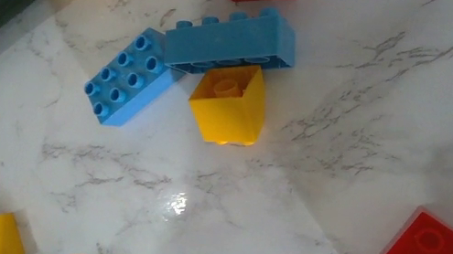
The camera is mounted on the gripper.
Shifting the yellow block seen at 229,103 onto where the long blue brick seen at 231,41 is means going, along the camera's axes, 1 mm to the right, 31 mm up and 2 mm back.
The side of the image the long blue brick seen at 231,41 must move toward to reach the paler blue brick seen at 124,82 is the left.
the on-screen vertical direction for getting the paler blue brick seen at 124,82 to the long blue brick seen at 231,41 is up
